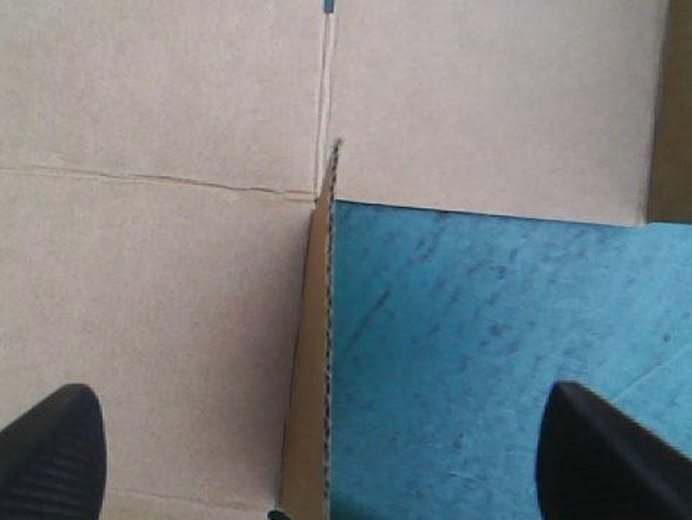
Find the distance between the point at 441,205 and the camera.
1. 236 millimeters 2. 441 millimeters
1
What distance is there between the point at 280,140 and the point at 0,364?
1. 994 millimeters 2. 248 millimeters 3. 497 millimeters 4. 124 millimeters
4
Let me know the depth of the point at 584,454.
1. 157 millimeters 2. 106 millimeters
2
